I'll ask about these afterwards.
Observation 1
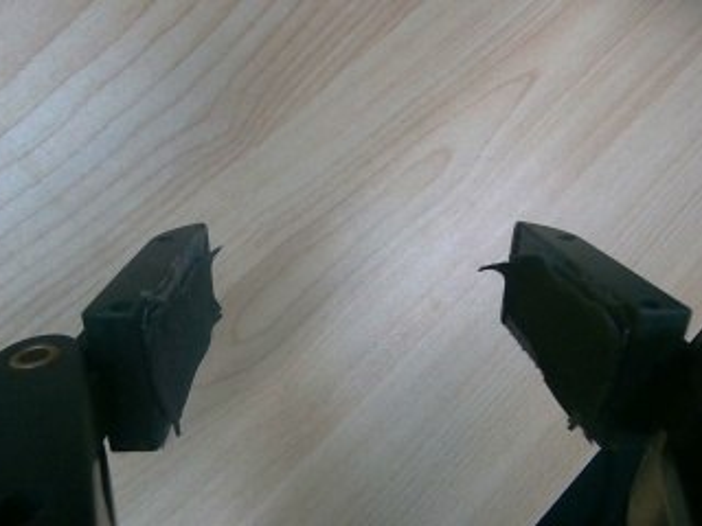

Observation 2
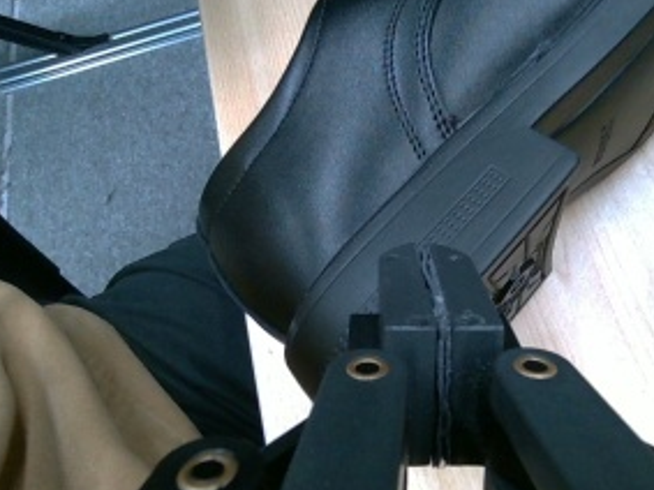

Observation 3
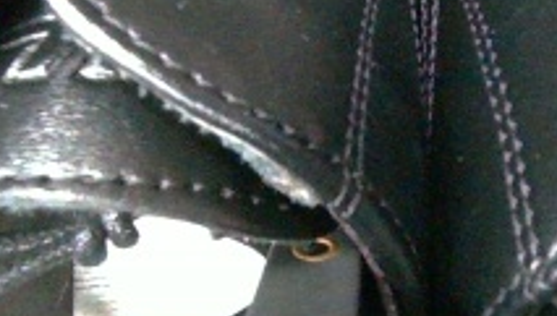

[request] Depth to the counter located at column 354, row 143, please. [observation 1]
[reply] approximately 17.3 cm
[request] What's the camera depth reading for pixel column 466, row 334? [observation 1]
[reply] approximately 17.9 cm
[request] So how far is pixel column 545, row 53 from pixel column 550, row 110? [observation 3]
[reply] approximately 0.9 cm
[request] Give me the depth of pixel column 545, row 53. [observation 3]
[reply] approximately 7.1 cm
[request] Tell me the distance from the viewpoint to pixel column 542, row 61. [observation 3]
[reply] approximately 7.0 cm
